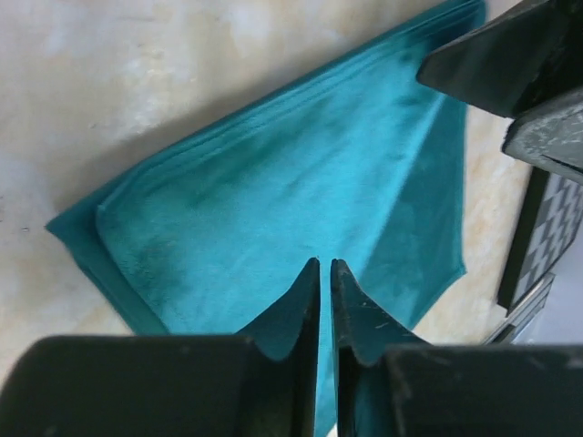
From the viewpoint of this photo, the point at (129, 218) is 13 centimetres away.
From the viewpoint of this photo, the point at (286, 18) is 15 centimetres away.
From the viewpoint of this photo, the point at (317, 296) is 11 centimetres away.
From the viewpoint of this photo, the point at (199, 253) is 16 centimetres away.
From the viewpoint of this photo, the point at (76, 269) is 13 centimetres away.
